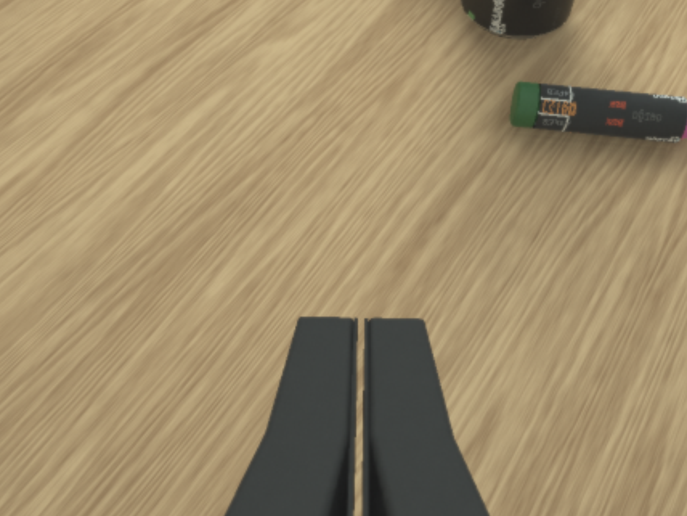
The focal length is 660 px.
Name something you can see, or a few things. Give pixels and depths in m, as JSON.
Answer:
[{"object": "marker", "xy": [613, 113], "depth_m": 0.259}]

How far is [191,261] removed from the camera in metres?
0.245

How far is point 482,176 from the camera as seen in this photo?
264 millimetres

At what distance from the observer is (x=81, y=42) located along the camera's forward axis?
12.22 inches

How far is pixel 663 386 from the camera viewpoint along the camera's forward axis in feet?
0.711

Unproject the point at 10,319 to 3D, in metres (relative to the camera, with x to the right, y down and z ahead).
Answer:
(-0.116, 0.021, 0.234)

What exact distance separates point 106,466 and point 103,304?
5.7 centimetres

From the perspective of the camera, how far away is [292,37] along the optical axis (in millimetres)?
310

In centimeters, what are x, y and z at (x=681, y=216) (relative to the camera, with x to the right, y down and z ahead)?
(13.0, -1.6, 25.2)

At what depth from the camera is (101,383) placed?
0.221 meters

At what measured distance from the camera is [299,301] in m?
0.235

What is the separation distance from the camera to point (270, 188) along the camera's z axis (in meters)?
0.262

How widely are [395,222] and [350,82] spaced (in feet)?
0.257

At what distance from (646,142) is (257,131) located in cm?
16.3
